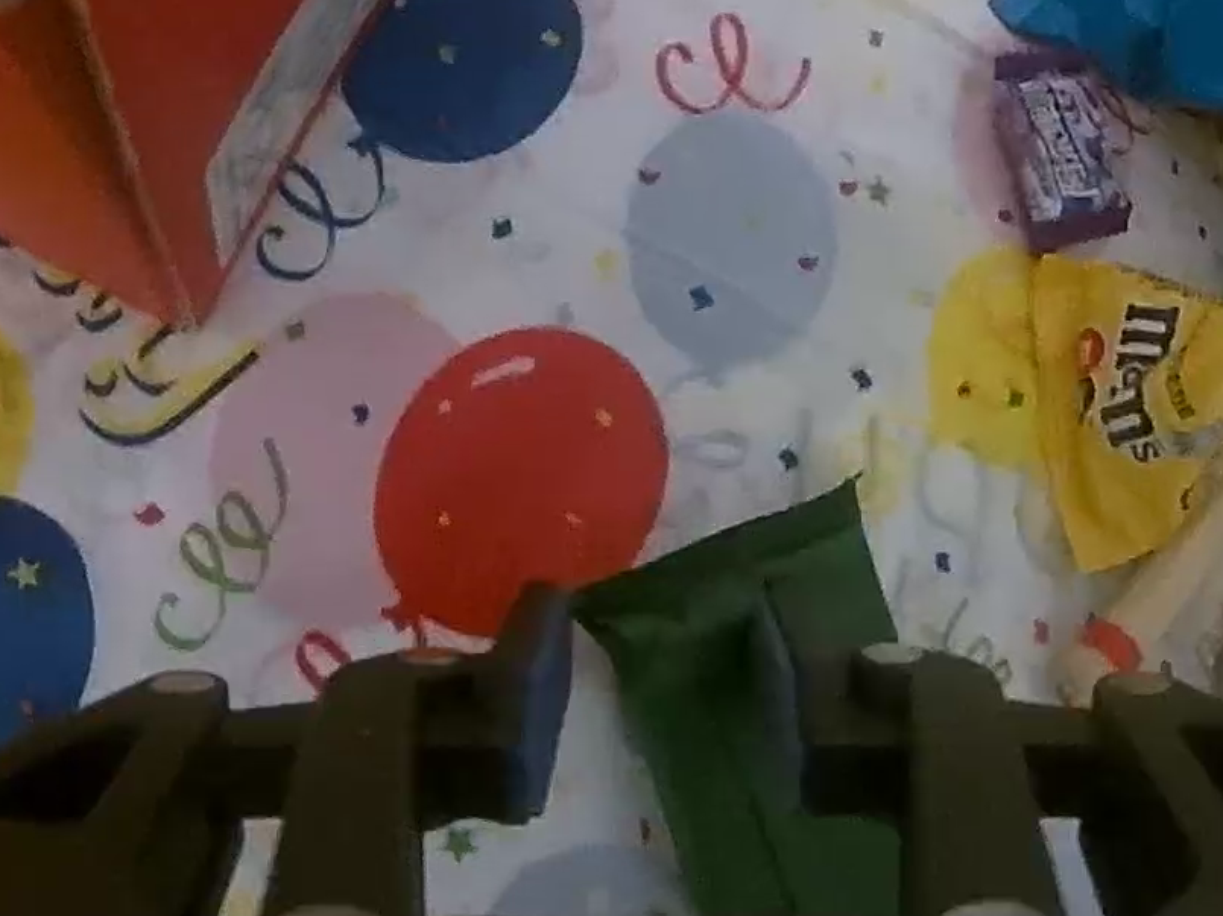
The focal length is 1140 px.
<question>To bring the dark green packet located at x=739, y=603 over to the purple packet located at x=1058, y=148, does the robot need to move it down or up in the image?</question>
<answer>up</answer>
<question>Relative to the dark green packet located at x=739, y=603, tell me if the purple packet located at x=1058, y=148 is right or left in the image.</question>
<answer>right</answer>
